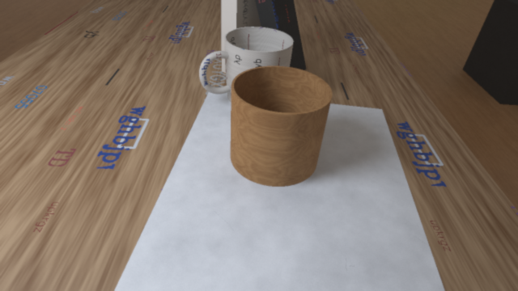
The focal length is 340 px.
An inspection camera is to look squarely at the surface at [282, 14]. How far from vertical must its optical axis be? 69°
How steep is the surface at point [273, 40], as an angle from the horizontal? 89°
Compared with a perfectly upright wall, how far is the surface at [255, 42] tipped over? 2°
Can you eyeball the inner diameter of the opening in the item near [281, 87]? 10.1 cm
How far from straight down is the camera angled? 53°
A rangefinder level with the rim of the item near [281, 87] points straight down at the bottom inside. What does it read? 9.2 cm
